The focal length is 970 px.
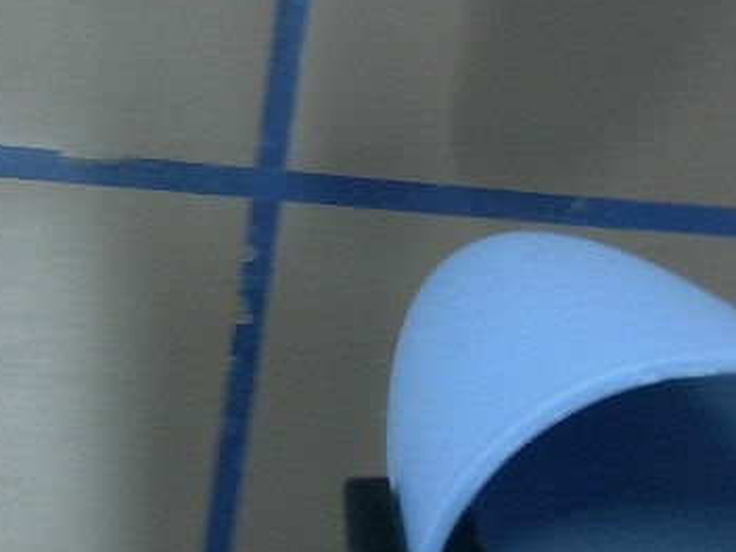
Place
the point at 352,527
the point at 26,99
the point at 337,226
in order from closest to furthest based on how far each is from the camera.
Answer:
the point at 352,527, the point at 26,99, the point at 337,226

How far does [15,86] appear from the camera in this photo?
28.4 cm

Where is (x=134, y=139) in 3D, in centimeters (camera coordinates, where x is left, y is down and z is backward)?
(7.2, -4.2, -29.4)

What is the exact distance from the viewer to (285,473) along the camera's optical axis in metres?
0.332

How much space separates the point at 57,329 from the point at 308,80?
0.112 meters

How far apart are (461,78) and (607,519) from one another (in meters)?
0.151

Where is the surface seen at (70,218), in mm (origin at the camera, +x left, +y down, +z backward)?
(93, -18, -297)

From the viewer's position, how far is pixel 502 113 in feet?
1.014

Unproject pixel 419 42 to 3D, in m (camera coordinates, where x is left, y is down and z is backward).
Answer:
(-0.016, -0.073, -0.299)

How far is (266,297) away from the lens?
1.031 ft

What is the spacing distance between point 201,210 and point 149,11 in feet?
0.207

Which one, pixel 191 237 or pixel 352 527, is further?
pixel 191 237

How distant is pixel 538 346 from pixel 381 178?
0.514 ft

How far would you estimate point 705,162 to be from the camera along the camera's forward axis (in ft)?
1.063

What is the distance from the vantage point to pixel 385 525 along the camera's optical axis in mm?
145

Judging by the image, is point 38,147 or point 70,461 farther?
point 70,461

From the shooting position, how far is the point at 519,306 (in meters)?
0.181

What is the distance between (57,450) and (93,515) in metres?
0.026

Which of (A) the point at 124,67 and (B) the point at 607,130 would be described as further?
(B) the point at 607,130

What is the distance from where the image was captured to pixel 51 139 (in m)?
0.290

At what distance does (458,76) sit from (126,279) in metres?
0.123

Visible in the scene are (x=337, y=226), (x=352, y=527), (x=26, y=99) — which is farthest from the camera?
(x=337, y=226)

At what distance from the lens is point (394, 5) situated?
0.294 m
